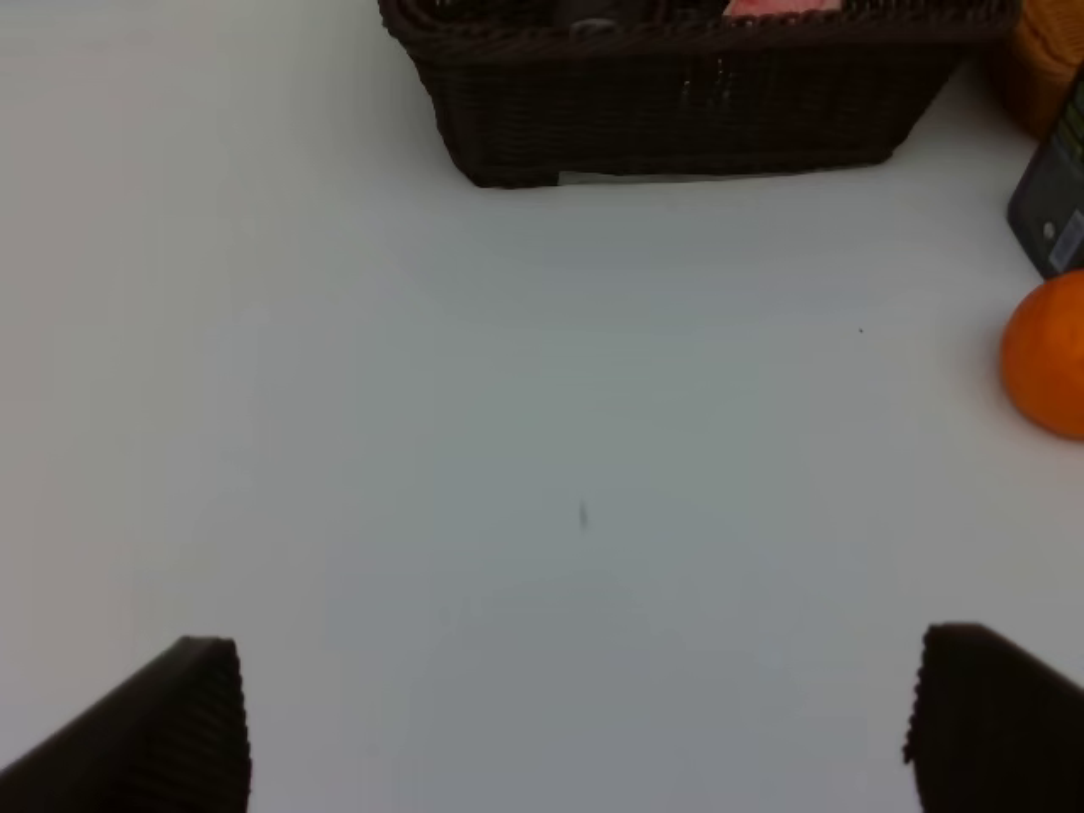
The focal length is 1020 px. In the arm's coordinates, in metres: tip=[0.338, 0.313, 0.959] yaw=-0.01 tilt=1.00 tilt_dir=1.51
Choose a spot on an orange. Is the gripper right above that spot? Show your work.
Orange: pixel (1047, 354)
Where the gripper would land: below the image
Error right in the image ≈ 0.229 m
Error up in the image ≈ 0.224 m
Image right, in the arm's axes = (cos(yaw), sin(yaw)) = (cos(-0.01), sin(-0.01)) = (1.000, -0.010)
Image up, in the arm's axes = (-sin(yaw), cos(yaw)) = (0.010, 1.000)
Move = error right × image right + error up × image up = 0.229 × (1.000, -0.010) + 0.224 × (0.010, 1.000) = (0.231, 0.222) m
New position = tip + move = (0.338, 0.313) + (0.231, 0.222) = (0.569, 0.535) m
Distance to move = √(0.231² + 0.222²) = 0.320 m
Lined up (within 0.02 m)? 0.320 ≥ 0.02, so no
